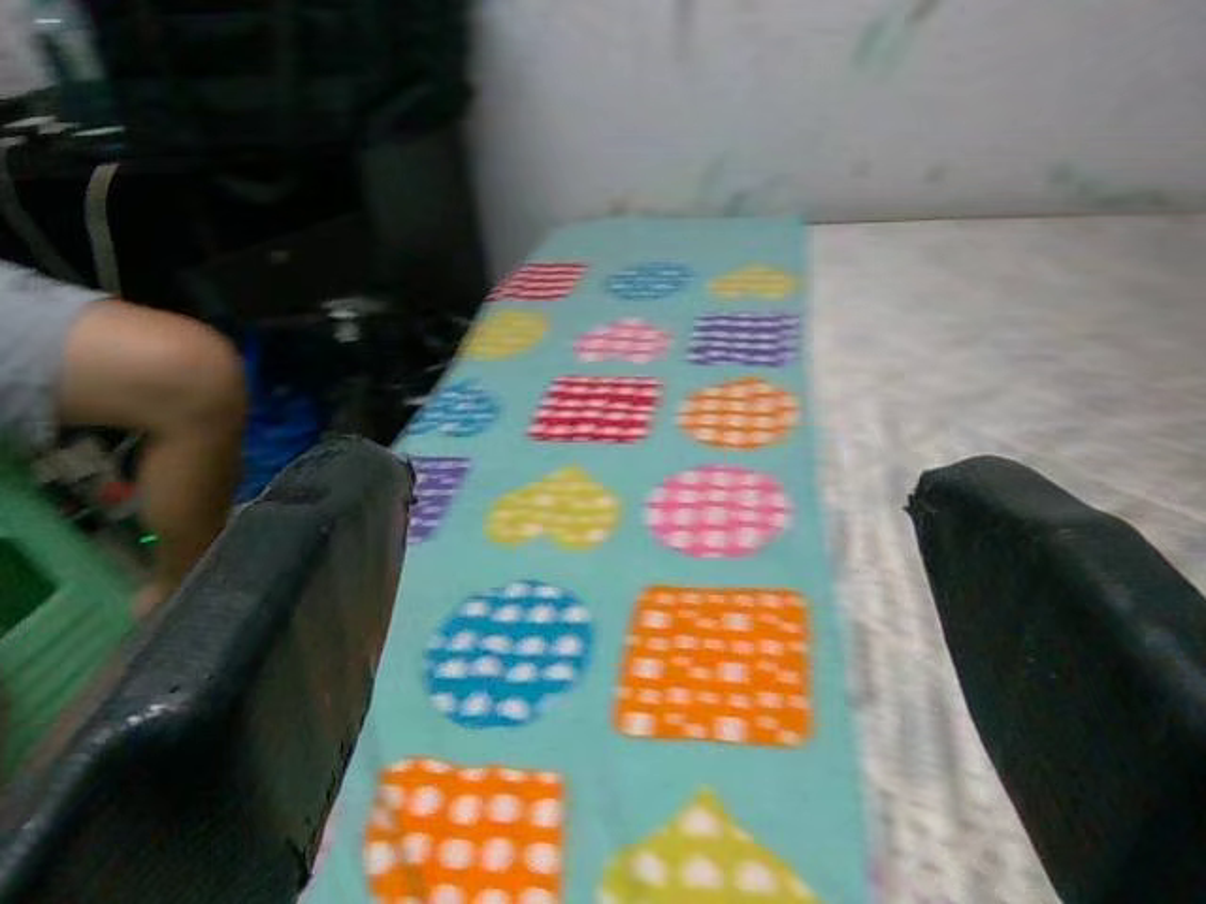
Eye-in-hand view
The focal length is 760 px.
With the teal cloth @ (794, 795) as the fixed target, is the yellow heart moved down or up in the image?
=> Down.
Compared to the teal cloth @ (794, 795), is the yellow heart more to the left or to the right in this photo?
=> Left.
For grasp planning: is the width of the yellow heart less than 26 centimetres? Reply YES or NO.
=> YES.
i need to know: does the yellow heart go farther from the camera or closer to the camera when it's moved to the teal cloth @ (794, 795)?
=> Closer.
